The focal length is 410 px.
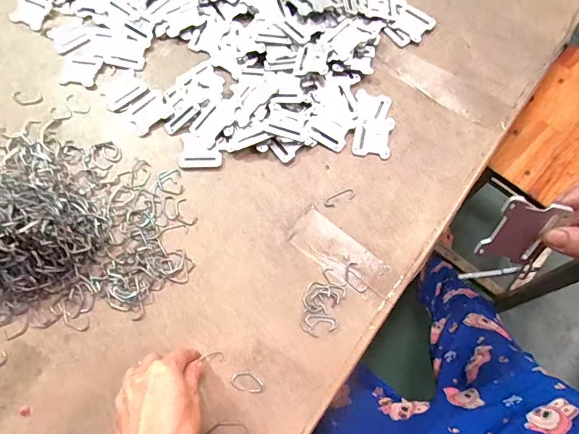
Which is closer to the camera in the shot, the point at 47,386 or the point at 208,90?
the point at 47,386

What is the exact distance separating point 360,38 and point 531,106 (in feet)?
1.154

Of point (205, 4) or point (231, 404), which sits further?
point (205, 4)

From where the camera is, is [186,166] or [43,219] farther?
[186,166]

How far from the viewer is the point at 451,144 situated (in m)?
0.470

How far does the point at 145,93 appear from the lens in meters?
0.533

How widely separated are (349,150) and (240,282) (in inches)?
7.79

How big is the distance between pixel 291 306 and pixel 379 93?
282mm

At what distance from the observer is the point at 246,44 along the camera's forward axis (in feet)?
1.712

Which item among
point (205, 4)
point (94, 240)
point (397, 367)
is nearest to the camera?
point (94, 240)

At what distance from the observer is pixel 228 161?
0.489m

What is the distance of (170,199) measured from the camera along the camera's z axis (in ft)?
1.587

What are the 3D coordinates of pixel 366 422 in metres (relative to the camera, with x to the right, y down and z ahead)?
(0.099, 0.263, 0.524)

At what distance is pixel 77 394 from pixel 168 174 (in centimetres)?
24.8

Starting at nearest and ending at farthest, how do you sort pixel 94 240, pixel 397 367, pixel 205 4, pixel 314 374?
1. pixel 314 374
2. pixel 94 240
3. pixel 205 4
4. pixel 397 367

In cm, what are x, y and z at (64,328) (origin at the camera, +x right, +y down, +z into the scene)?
(-23.7, 11.7, 45.1)

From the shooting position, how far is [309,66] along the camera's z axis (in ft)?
1.613

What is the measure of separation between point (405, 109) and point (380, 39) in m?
0.108

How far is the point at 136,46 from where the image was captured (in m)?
0.551

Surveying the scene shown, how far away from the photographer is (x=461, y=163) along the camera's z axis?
18.19 inches

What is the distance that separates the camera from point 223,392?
1.371 feet

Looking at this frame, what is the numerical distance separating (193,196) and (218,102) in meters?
0.121

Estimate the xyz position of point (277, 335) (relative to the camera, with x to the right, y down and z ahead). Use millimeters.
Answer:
(-12, 123, 429)
